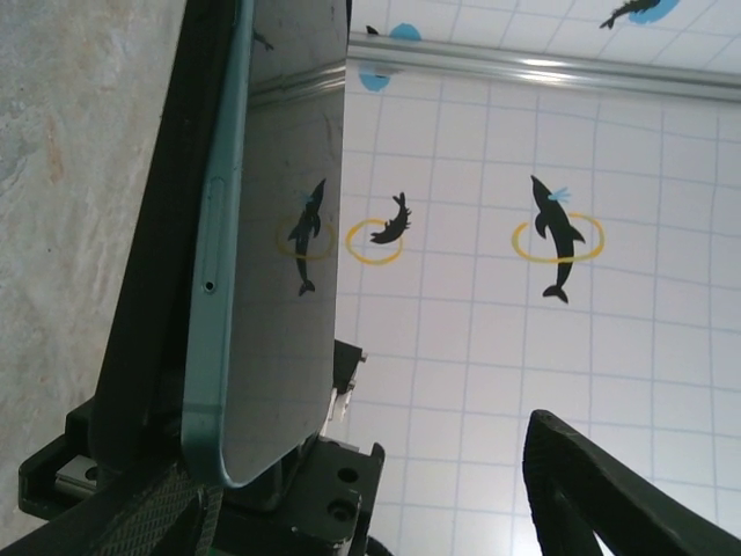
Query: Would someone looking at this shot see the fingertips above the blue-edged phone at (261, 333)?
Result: no
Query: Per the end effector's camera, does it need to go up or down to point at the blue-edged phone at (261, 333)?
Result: up
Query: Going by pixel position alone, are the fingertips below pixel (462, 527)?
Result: no
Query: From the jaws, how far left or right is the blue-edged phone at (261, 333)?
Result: left by 23 millimetres
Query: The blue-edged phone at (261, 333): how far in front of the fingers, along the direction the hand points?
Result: 7 millimetres
